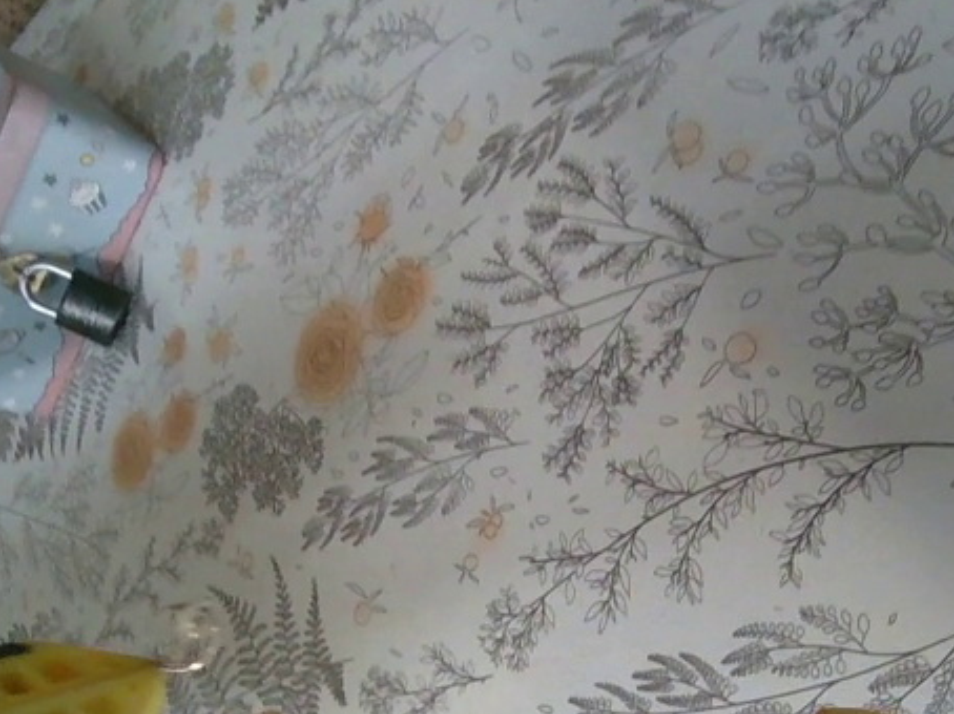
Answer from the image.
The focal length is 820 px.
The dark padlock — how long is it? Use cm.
5.6 cm

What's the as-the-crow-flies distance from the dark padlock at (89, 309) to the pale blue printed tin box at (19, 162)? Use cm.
7.4 cm

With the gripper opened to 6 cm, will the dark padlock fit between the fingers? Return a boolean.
true

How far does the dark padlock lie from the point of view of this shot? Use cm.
41.7 cm

